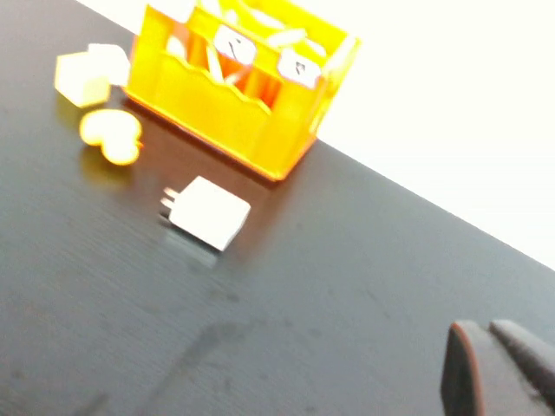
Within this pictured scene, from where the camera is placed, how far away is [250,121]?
52.6 centimetres

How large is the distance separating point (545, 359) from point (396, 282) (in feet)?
1.398

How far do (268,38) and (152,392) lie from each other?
0.337 metres

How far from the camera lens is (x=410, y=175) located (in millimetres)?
662

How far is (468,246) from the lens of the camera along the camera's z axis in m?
0.608

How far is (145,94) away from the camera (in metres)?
0.563

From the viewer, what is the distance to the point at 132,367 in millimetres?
352

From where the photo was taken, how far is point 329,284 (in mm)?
479

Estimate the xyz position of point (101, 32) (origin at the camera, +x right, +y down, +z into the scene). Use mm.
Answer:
(-212, -228, 647)

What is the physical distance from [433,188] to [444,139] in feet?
0.223

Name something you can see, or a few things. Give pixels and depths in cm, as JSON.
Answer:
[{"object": "holder", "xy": [233, 113], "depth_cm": 52.8}]

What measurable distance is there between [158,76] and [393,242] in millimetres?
302

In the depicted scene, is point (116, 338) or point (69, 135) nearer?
point (116, 338)

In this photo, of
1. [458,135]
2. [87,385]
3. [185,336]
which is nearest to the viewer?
[87,385]

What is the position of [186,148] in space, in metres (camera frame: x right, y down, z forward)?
(-0.092, -0.074, 0.547)

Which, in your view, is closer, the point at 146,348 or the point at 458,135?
the point at 146,348

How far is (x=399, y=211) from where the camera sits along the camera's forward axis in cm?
60.8

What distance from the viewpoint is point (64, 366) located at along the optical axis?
336 millimetres
